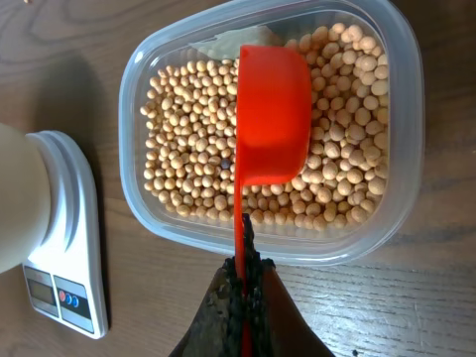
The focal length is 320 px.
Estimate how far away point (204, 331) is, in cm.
6.5
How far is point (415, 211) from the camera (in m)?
0.173
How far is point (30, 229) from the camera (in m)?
0.296
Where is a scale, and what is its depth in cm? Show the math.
Location: (62, 264)
Edge pixels: (50, 131), (68, 325)
Span in the image = √((68 - 50)² + (325 - 131)²) = 195 px
Physical span ≈ 21.8 cm
Depth = focal length × physical span / span in the image = 320 × 21.8 / 195 = 35.8 cm
